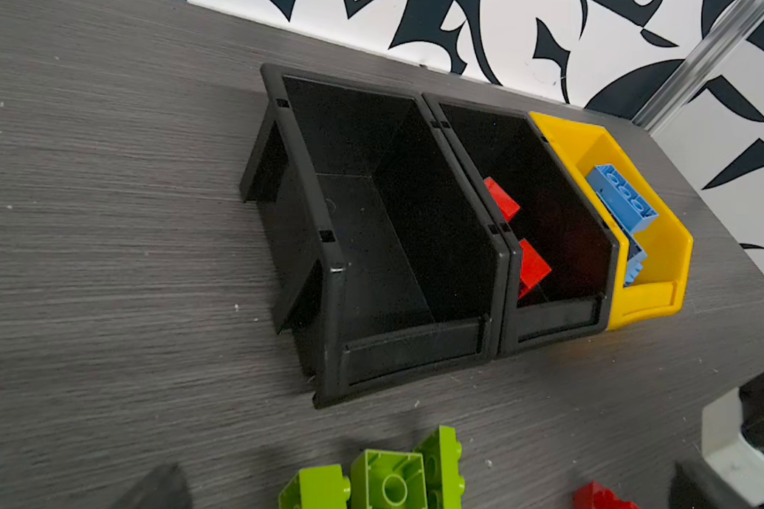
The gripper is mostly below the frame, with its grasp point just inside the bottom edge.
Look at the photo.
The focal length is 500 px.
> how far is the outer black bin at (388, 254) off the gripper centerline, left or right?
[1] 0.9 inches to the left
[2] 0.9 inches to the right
1
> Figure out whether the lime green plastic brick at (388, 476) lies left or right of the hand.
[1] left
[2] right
1
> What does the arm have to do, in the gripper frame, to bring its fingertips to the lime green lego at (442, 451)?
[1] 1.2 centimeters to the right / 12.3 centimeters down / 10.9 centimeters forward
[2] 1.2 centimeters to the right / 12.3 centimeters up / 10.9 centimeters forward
1
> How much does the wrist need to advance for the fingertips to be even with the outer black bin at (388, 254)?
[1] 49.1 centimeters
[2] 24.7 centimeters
2
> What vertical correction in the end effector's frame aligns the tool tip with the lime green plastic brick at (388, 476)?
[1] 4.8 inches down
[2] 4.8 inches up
1
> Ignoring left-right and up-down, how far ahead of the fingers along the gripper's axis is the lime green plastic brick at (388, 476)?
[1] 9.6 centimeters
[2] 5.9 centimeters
1
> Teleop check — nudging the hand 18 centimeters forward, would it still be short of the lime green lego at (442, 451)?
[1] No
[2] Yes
1
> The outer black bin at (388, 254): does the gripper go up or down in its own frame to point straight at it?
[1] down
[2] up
1
